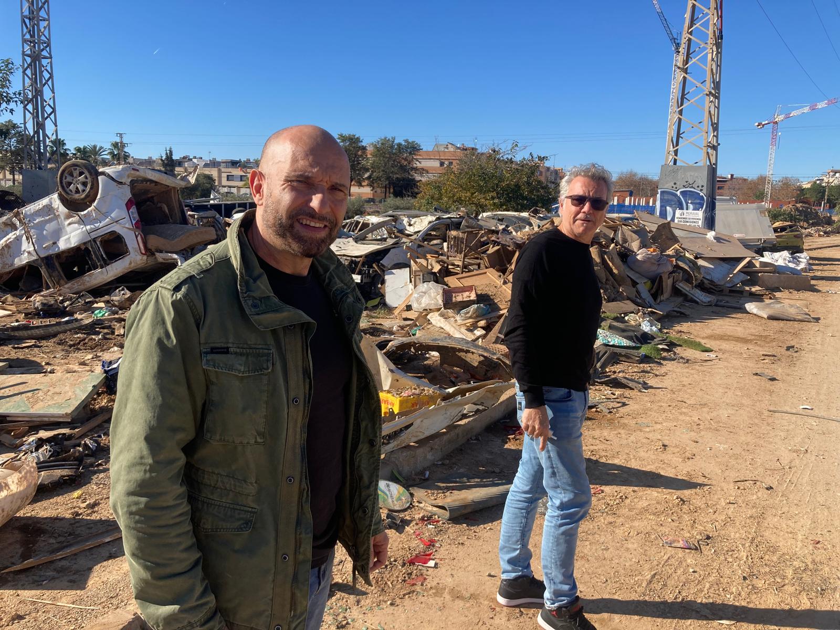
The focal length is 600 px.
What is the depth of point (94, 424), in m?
5.41
